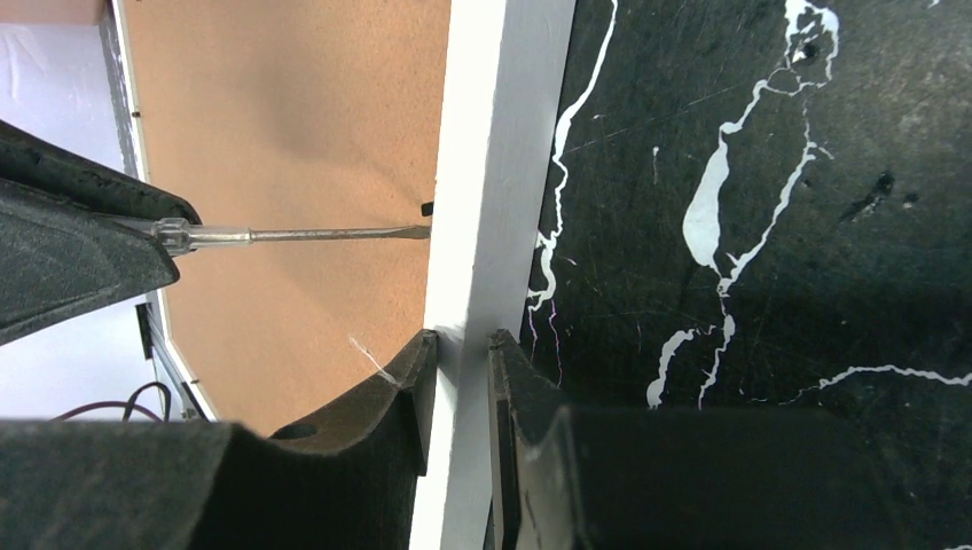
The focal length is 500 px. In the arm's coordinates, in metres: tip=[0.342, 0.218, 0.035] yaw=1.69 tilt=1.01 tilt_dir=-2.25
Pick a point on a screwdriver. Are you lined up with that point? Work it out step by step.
Screwdriver: pixel (180, 235)
Going straight down, the gripper lands at: (460, 339)
Error right in the image ~ -0.039 m
Error up in the image ~ 0.033 m
Image right, in the arm's axes = (cos(yaw), sin(yaw)) = (cos(1.69), sin(1.69)) = (-0.119, 0.993)
Image up, in the arm's axes = (-sin(yaw), cos(yaw)) = (-0.993, -0.119)
Move = error right * image right + error up * image up = -0.039 * (-0.119, 0.993) + 0.033 * (-0.993, -0.119) = (-0.028, -0.043) m
Goal = tip + move = (0.342, 0.218) + (-0.028, -0.043) = (0.314, 0.175) m
Length of the move = sqrt((-0.028)**2 + (-0.043)**2) = 0.051 m
Lined up (within 0.02 m)? 0.051 >= 0.02, so no
